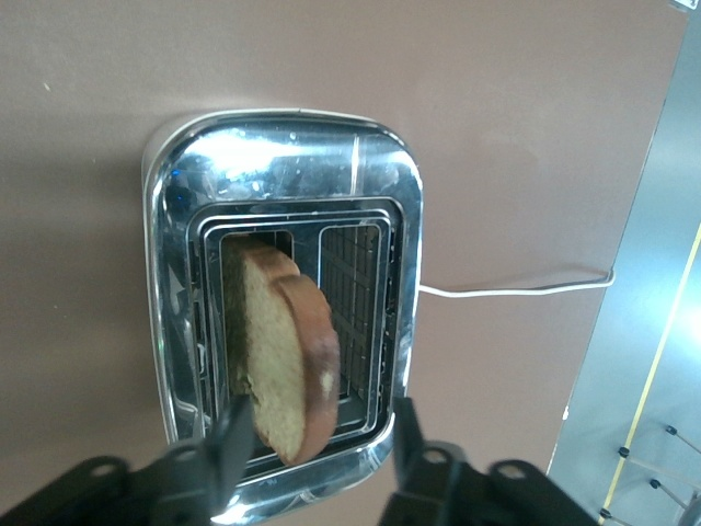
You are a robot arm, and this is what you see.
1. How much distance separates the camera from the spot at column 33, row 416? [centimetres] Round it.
36 cm
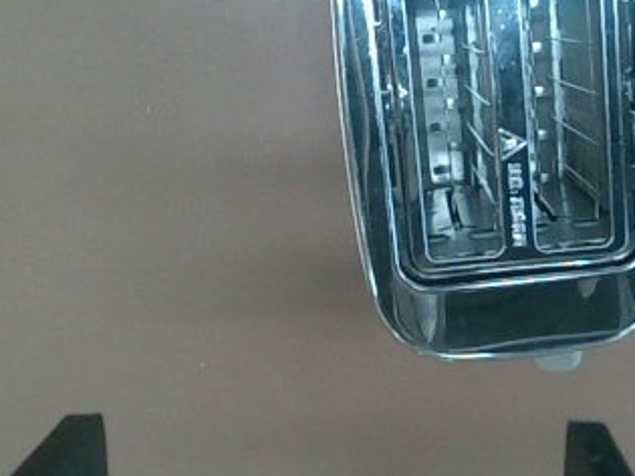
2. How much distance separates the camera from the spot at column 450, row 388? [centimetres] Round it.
59 cm
